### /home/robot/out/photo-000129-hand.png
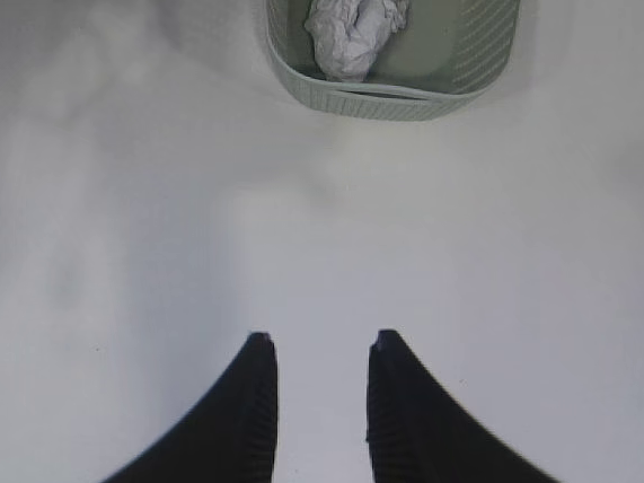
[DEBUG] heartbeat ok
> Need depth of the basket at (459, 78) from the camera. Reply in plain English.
Around 39.5 cm.
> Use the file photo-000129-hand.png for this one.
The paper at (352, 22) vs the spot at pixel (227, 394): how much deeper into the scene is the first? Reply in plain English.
Something like 28.5 cm.
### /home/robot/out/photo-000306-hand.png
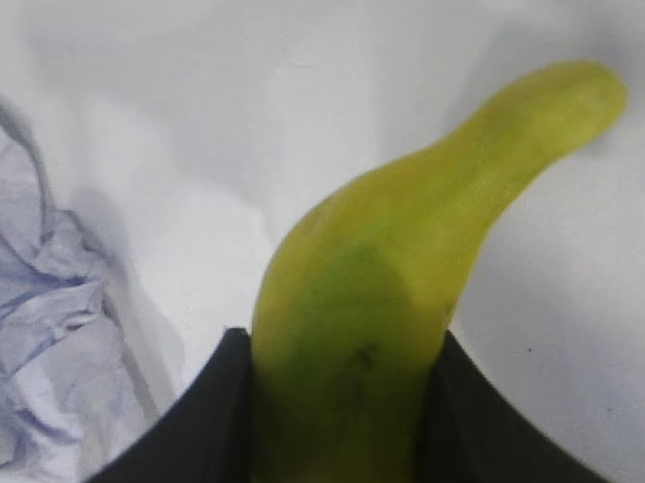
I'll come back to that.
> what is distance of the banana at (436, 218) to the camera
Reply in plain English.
Maybe 8.8 cm.
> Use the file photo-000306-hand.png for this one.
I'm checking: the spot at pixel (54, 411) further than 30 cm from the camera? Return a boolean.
false
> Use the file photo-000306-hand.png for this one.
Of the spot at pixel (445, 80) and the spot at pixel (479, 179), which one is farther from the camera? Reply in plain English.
That's the spot at pixel (445, 80).
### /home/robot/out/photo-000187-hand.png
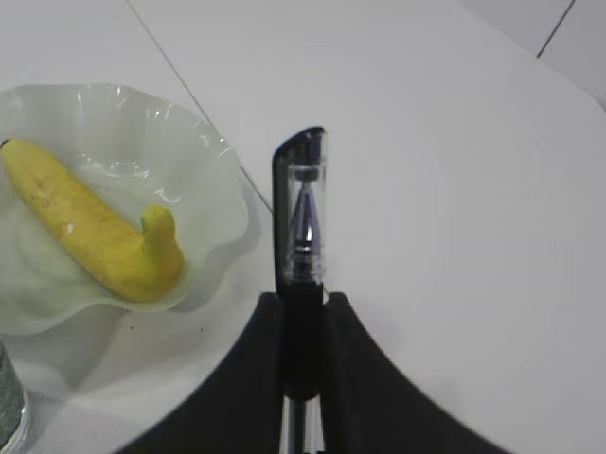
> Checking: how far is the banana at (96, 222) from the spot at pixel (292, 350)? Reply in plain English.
roughly 23.9 cm
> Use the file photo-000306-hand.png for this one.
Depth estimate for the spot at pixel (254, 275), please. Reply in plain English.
Around 18.9 cm.
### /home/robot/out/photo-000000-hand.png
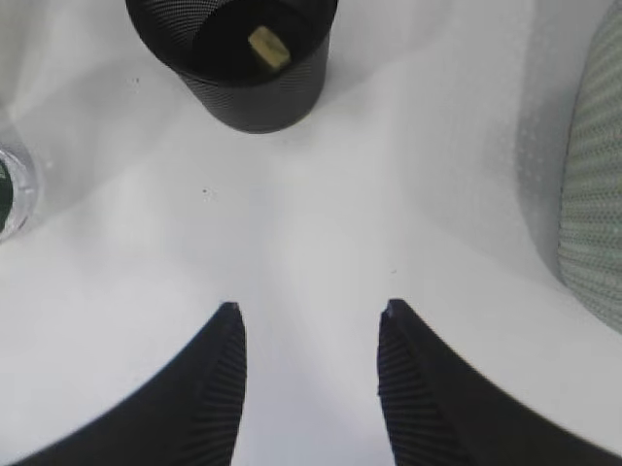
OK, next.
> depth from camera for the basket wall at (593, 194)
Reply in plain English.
The camera is 23.5 cm from the basket wall at (593, 194).
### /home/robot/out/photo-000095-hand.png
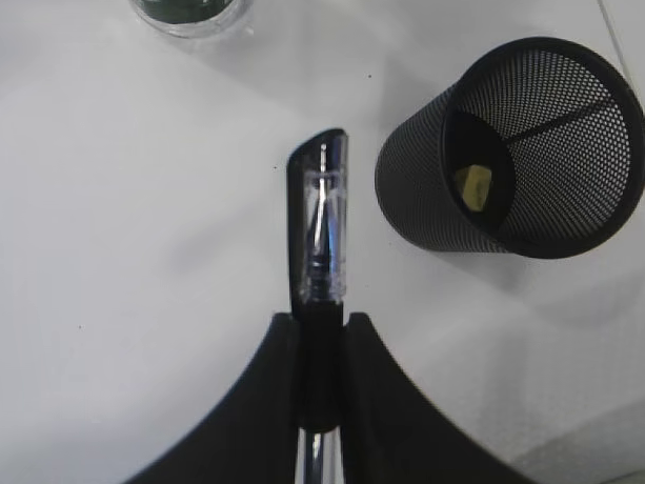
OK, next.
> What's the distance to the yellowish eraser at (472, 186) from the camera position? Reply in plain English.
Roughly 26.0 cm from the viewpoint.
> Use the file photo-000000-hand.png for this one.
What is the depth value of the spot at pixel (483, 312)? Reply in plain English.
28.4 cm or so.
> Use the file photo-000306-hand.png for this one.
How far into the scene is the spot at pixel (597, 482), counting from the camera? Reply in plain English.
The camera is 6.8 cm from the spot at pixel (597, 482).
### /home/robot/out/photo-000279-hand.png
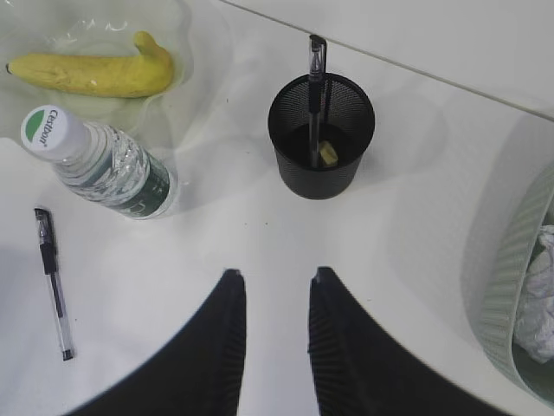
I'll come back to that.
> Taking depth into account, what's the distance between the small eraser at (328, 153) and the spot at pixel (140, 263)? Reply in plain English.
Around 21.1 cm, point to point.
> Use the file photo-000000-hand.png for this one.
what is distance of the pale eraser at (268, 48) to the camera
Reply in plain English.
Depth: 25.1 cm.
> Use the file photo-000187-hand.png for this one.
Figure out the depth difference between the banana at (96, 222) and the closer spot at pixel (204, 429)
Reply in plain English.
Just about 24.5 cm.
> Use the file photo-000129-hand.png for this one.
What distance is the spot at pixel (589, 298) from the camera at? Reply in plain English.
Roughly 41.2 cm from the viewpoint.
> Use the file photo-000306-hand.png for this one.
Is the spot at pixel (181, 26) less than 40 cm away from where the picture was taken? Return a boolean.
true
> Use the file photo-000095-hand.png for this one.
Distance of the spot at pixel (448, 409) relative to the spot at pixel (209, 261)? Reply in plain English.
I'd say 15.4 cm.
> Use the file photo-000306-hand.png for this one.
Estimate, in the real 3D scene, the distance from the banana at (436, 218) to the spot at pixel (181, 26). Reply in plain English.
Roughly 11.0 cm.
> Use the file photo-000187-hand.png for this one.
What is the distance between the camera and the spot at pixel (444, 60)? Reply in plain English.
Somewhere near 69.8 cm.
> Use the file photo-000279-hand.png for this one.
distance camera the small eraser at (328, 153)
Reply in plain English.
Estimated at 39.5 cm.
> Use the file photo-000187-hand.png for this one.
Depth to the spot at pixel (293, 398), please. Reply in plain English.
I'd estimate 11.6 cm.
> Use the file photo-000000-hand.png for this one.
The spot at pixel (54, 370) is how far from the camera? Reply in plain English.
Looks like 28.1 cm.
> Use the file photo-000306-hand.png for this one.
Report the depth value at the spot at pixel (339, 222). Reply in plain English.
I'd estimate 8.6 cm.
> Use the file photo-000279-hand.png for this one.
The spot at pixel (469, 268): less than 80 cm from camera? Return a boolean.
true
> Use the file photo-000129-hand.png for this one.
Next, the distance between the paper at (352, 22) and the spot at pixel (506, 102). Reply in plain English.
Estimated: 13.6 cm.
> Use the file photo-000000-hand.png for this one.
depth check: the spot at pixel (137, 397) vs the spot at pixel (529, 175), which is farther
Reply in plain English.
It would be the spot at pixel (529, 175).
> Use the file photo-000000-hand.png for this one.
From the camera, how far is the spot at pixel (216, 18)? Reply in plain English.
Roughly 27.4 cm.
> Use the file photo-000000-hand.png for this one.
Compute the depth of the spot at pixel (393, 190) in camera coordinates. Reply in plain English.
About 28.4 cm.
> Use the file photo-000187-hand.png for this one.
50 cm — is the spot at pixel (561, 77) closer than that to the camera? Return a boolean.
false
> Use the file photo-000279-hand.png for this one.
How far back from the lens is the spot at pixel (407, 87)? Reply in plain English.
43.9 cm.
